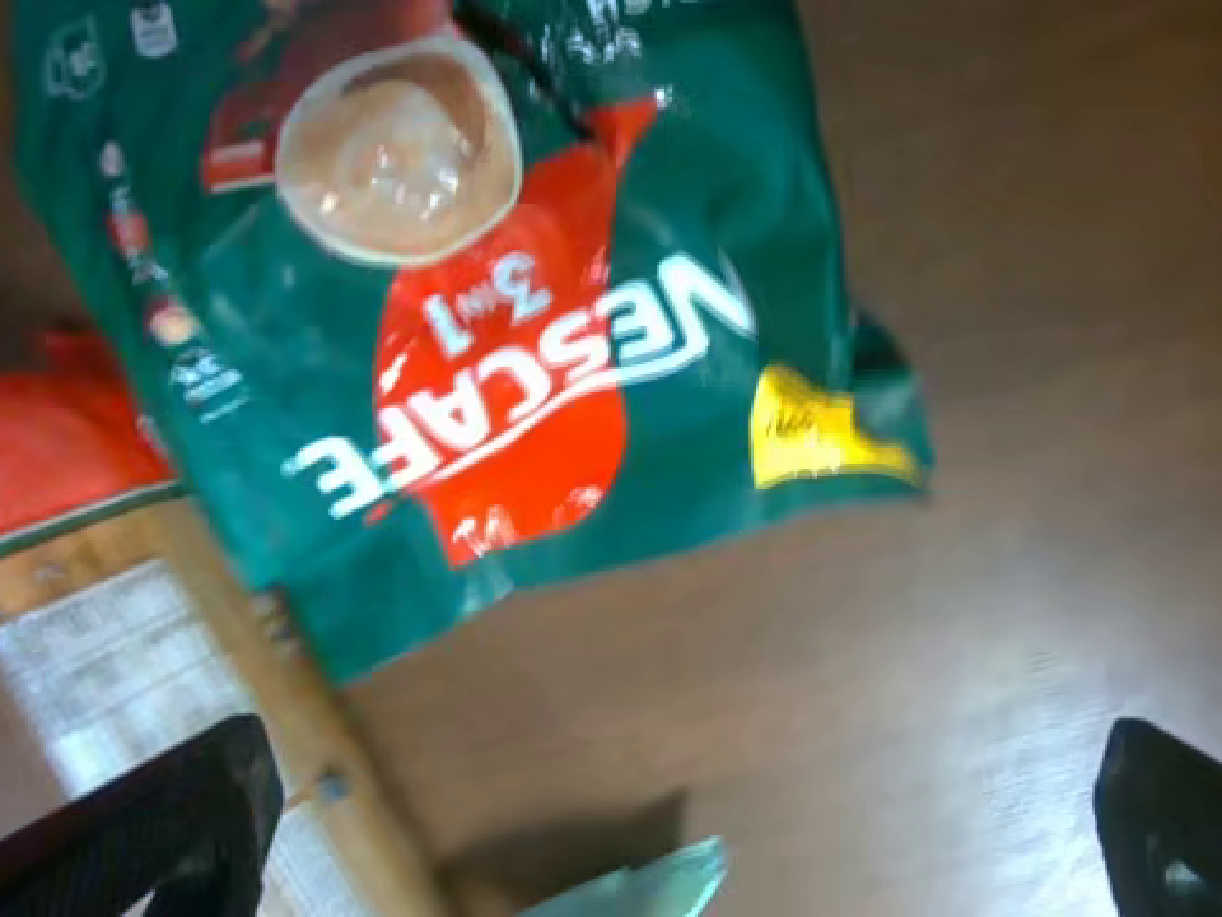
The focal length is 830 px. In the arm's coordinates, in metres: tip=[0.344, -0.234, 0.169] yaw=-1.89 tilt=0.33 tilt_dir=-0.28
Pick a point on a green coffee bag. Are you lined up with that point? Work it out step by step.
Green coffee bag: at (469, 304)
Spot straight below the gripper: (700, 526)
Error right in the image ~ -0.056 m
Error up in the image ~ 0.061 m
Image right, in the arm's axes = (cos(yaw), sin(yaw)) = (cos(-1.89), sin(-1.89)) = (-0.314, -0.949)
Image up, in the arm's axes = (-sin(yaw), cos(yaw)) = (0.949, -0.314)
Move = error right * image right + error up * image up = -0.056 * (-0.314, -0.949) + 0.061 * (0.949, -0.314) = (0.075, 0.034) m
New position = tip + move = (0.344, -0.234) + (0.075, 0.034) = (0.419, -0.200) m
Distance to move = sqrt(0.075**2 + 0.034**2) = 0.082 m
Lined up (within 0.02 m)? 0.082 >= 0.02, so no
